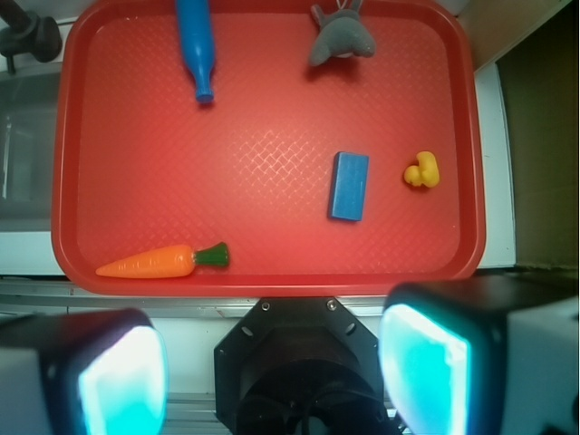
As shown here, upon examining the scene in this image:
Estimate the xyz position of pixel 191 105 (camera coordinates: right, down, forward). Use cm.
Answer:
(-8.6, -11.9, 30.3)

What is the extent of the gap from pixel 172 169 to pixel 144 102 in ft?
0.26

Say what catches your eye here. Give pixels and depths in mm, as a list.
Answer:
- duck [422,171]: 292 mm

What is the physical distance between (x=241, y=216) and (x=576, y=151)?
0.32 meters

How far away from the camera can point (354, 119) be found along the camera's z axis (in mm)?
305

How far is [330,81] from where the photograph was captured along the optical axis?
1.008 feet

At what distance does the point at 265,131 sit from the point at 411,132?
0.15 metres

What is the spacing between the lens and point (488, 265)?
30.1 cm

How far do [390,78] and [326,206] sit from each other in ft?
0.51

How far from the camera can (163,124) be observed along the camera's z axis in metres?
0.30

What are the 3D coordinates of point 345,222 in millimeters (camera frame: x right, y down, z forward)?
(70, 1, 298)

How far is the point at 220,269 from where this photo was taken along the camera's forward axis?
0.952 feet

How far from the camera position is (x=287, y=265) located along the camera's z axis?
0.29 metres

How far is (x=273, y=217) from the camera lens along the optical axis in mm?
296

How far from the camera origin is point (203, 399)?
290 mm
